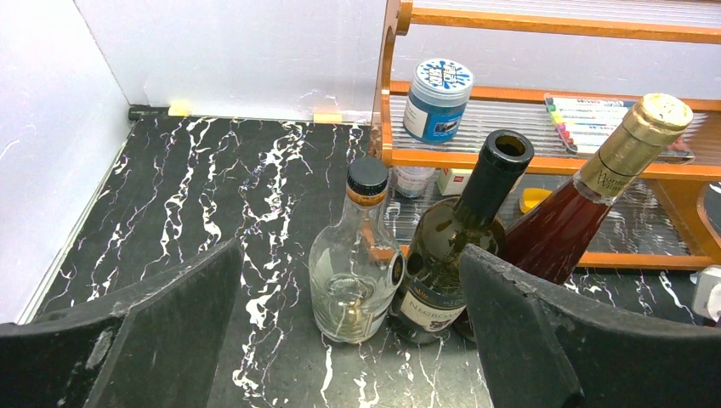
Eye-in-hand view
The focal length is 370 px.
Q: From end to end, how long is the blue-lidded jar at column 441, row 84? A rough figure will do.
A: ~9 cm
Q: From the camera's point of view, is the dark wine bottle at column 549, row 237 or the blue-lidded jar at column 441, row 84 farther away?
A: the blue-lidded jar
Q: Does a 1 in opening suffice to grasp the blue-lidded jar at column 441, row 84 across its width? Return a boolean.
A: false
